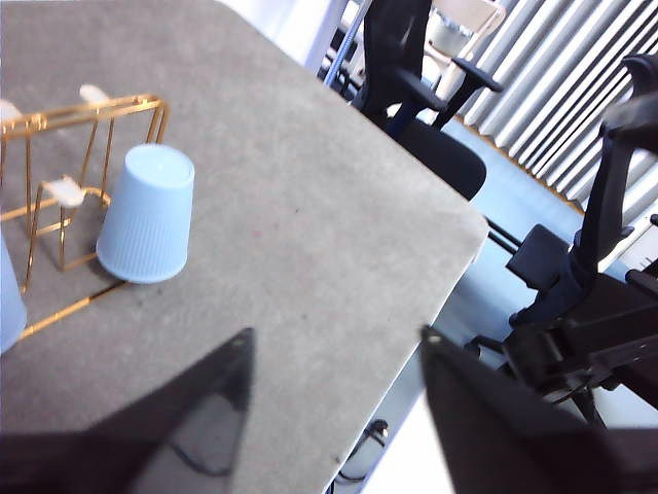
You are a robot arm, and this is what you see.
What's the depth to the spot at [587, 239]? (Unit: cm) 152.6
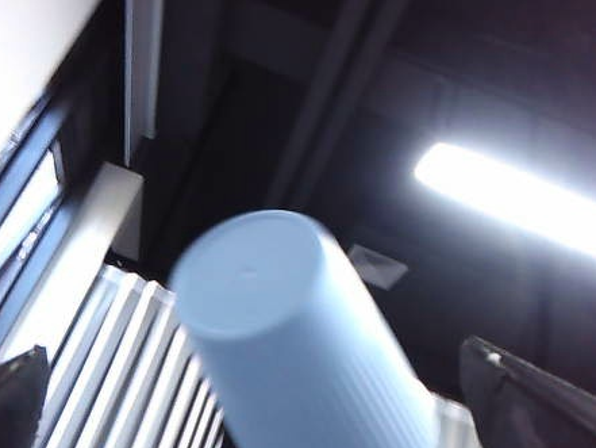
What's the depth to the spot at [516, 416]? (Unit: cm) 11.2
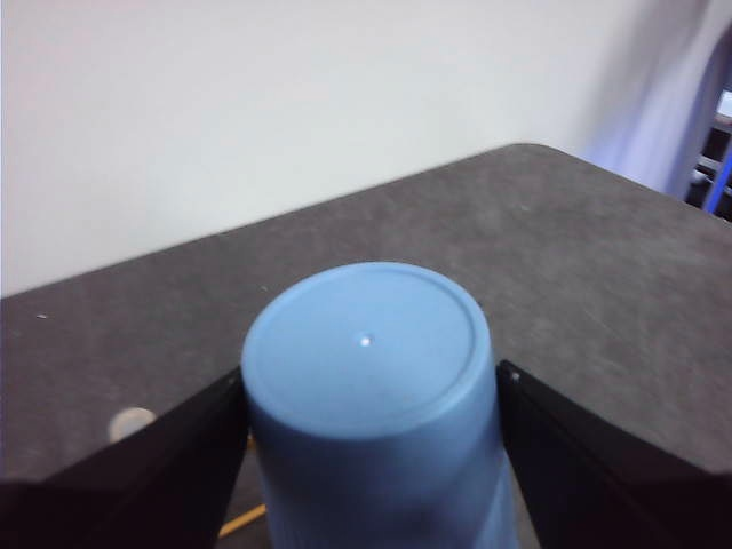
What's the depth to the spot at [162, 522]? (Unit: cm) 8.6
